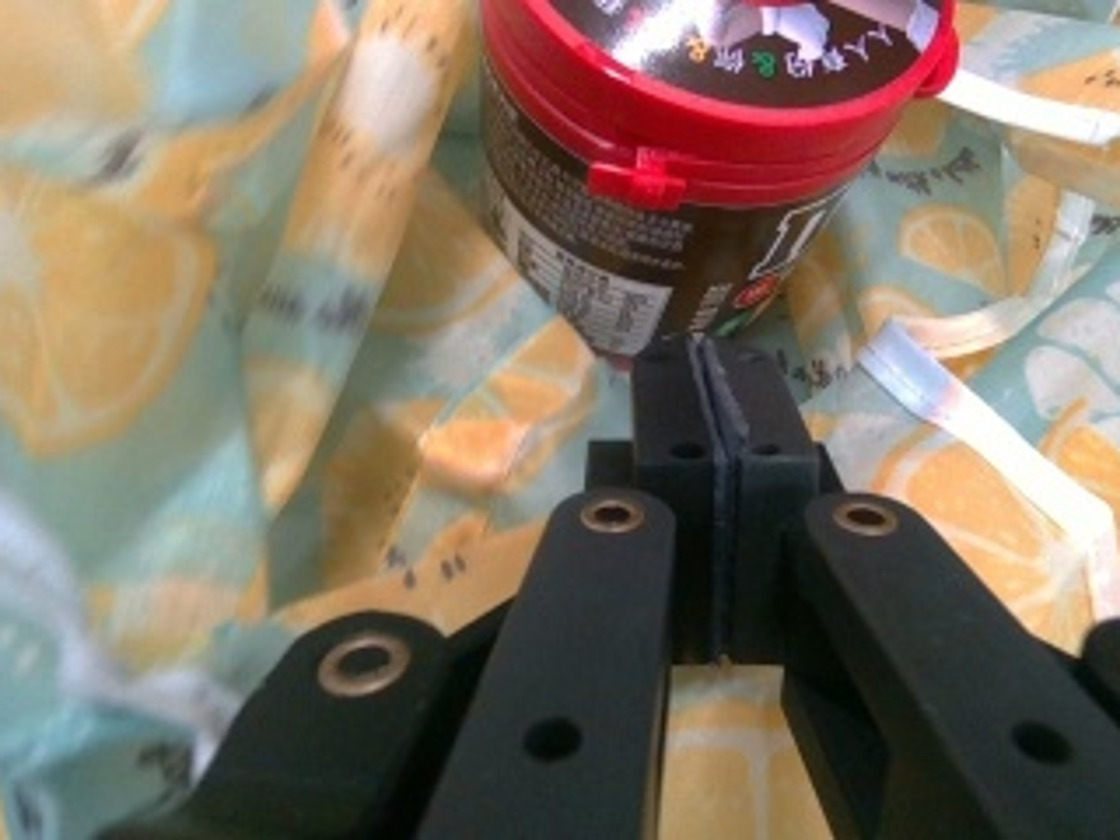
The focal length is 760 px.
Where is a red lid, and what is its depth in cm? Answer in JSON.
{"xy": [740, 113], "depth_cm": 8.9}
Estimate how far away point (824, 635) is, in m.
0.075
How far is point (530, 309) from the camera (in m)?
0.129
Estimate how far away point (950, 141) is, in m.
0.159
